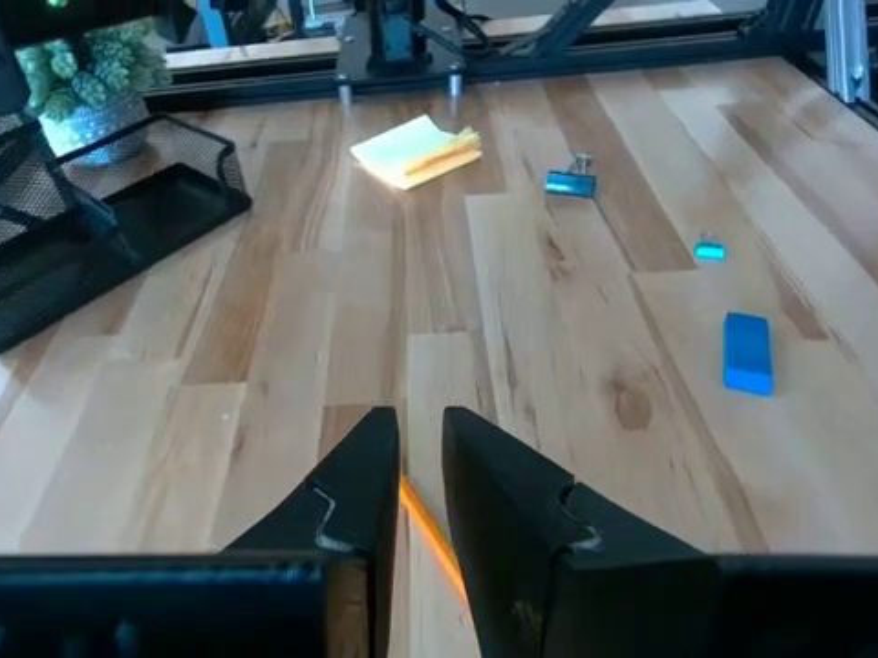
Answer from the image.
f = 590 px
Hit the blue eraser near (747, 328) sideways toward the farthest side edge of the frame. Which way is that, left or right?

left

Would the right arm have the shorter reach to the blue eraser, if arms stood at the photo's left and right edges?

yes

